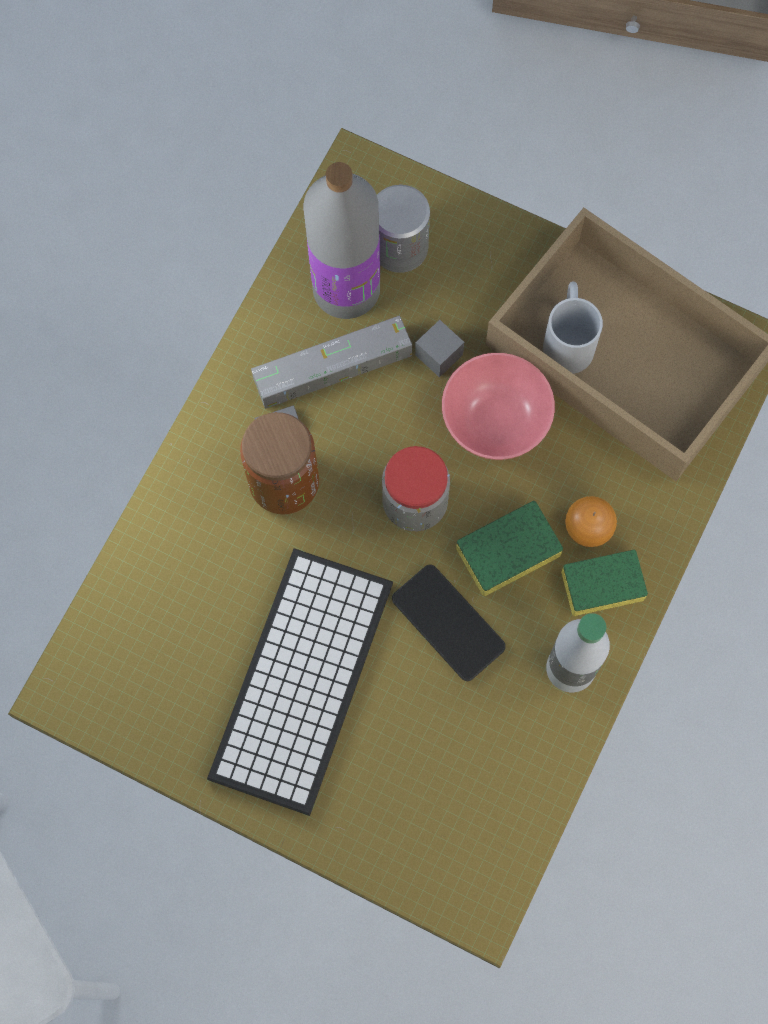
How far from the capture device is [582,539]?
2.05 meters

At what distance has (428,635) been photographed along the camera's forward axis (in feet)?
6.72

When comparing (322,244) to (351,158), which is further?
(351,158)

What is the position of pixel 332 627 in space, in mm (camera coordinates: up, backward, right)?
(-140, -2042, -63)

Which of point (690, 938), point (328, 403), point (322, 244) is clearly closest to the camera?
point (322, 244)

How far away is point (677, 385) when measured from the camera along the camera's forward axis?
2143mm

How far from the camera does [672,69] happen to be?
3.35 metres

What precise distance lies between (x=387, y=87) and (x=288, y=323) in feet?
4.33

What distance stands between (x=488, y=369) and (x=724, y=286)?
4.049 ft

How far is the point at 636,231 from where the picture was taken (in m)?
3.25

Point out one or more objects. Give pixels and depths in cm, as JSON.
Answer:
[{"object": "sponge", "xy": [509, 548], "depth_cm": 205.2}, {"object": "phone", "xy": [448, 622], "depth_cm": 205.2}]

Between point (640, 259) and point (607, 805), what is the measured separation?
3.816 feet

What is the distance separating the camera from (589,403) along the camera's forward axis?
2.09 metres

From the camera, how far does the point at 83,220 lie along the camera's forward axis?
3261 millimetres

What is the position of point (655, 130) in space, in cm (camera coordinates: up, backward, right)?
(75.2, -331.0, 53.5)

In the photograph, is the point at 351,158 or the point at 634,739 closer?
the point at 351,158

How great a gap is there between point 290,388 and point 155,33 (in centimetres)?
154.4

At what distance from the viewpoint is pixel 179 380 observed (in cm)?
316.6
